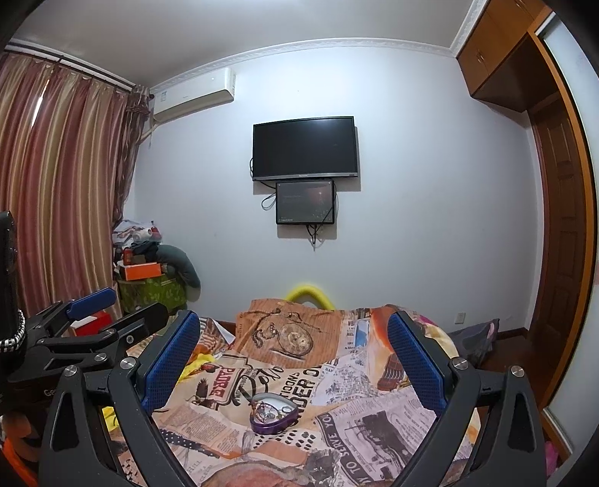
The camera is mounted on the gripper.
[request] At what distance from the camera does the spot at pixel (487, 277) appear?
[reply] 1.40 m
[request] At what distance from the camera does the spot at pixel (435, 355) appear?
[reply] 0.09 m
[request] At what distance from the camera does the spot at pixel (145, 158) appear?
[reply] 1.88 m
[request] At what distance from the camera does the spot at pixel (203, 401) appear?
[reply] 0.41 m
[request] At what distance from the camera does the spot at pixel (119, 128) appear?
[reply] 1.54 m
[request] At what distance from the camera does the spot at pixel (488, 290) appear?
[reply] 1.40 m
